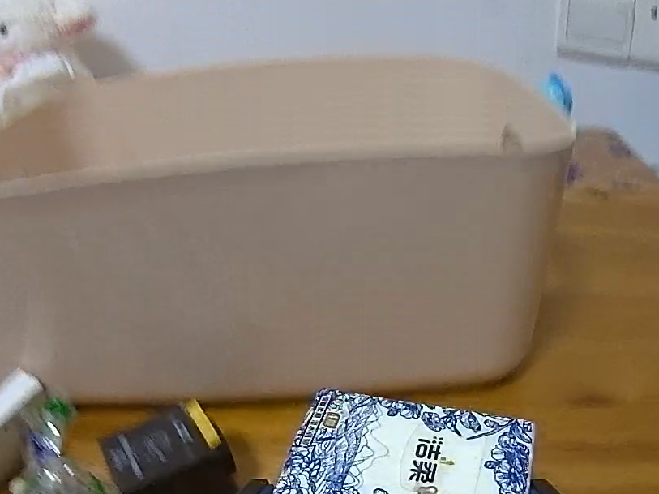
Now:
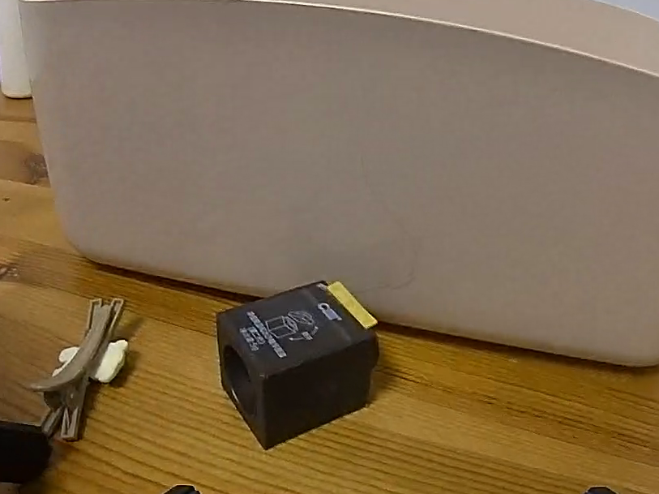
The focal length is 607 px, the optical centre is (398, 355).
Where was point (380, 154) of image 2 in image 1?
[211, 272]
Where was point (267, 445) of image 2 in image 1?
out of view
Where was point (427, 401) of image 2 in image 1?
hidden
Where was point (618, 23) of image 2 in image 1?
[427, 71]
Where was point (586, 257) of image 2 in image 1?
[403, 308]
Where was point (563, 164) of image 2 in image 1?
[355, 241]
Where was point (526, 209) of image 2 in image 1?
[339, 284]
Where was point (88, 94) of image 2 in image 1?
out of view
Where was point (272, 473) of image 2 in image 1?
out of view
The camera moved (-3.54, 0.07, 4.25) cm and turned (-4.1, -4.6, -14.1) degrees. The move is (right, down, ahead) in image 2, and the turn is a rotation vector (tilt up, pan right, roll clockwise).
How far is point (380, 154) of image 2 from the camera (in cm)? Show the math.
In image 1: (211, 272)
Lens distortion: too large to triangulate
Estimated depth: about 17.7 cm
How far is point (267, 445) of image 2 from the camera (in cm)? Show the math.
In image 1: out of view, so can't triangulate
Estimated depth: about 18.7 cm
